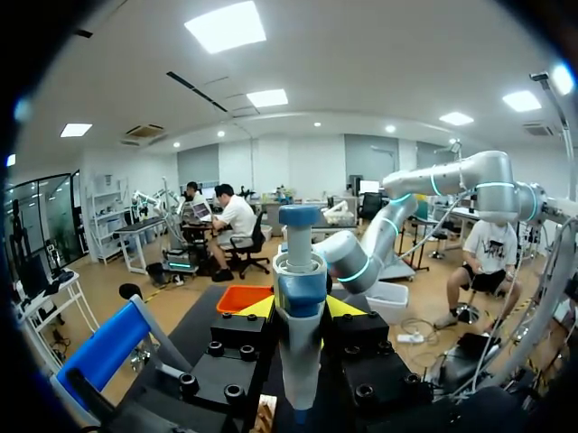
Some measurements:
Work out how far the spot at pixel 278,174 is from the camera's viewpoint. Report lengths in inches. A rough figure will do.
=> Roughly 196 inches from the viewpoint.
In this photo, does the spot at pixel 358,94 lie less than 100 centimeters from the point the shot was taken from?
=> No
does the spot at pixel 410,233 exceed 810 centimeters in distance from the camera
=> No
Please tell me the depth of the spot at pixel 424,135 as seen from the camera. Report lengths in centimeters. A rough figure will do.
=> Maybe 406 centimeters.
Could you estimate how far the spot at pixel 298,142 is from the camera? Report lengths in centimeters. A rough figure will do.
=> It's 496 centimeters away.
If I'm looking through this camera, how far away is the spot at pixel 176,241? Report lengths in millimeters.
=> Approximately 2546 millimeters.
